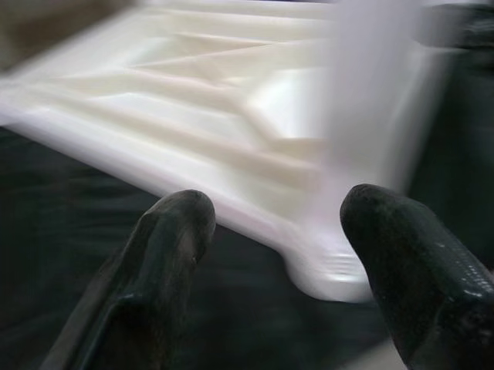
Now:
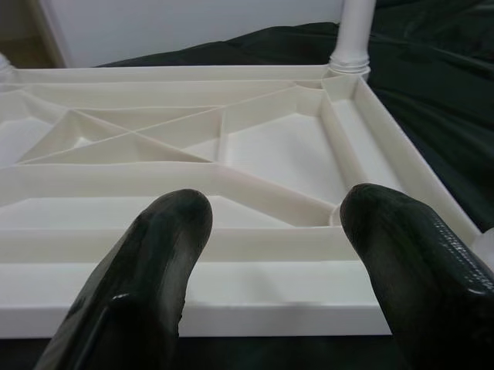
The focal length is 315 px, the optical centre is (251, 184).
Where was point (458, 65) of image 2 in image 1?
out of view
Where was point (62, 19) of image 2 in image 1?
out of view
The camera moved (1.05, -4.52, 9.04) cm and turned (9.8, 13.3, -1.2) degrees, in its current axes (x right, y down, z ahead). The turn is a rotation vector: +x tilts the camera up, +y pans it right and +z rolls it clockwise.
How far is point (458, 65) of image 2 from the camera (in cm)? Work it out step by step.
Match in image 1: out of view, so can't triangulate
Depth by eye ~ 51.8 cm
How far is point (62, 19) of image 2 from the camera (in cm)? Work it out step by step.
Match in image 1: out of view, so can't triangulate
Depth by eye ~ 51.5 cm
